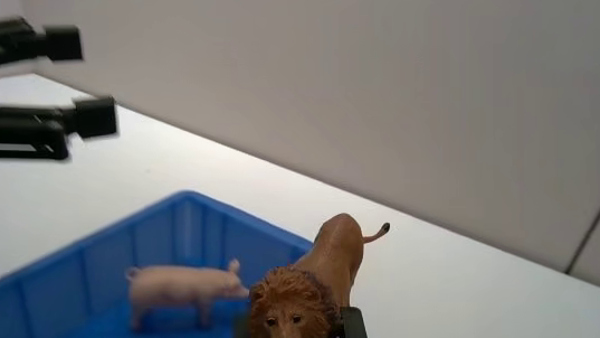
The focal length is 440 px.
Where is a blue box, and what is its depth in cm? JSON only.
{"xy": [76, 280], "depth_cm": 32.1}
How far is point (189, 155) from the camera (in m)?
0.619
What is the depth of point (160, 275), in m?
0.330
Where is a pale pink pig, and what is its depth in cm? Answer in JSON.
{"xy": [183, 289], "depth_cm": 33.3}
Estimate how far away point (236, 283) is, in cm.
34.7
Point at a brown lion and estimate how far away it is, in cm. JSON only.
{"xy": [310, 291], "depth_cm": 15.9}
